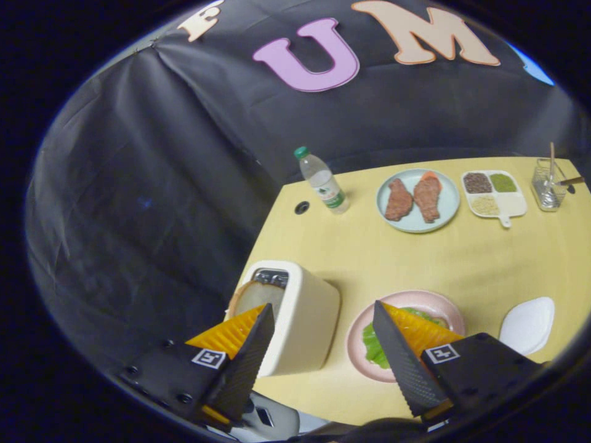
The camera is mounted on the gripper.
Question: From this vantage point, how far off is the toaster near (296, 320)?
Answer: approximately 246mm

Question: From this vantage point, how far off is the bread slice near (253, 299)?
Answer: approximately 248mm

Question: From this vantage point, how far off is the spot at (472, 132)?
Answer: approximately 392mm

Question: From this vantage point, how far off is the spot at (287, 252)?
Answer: approximately 558mm

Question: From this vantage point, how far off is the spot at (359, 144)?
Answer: approximately 666mm

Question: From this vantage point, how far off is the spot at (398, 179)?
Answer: approximately 490mm

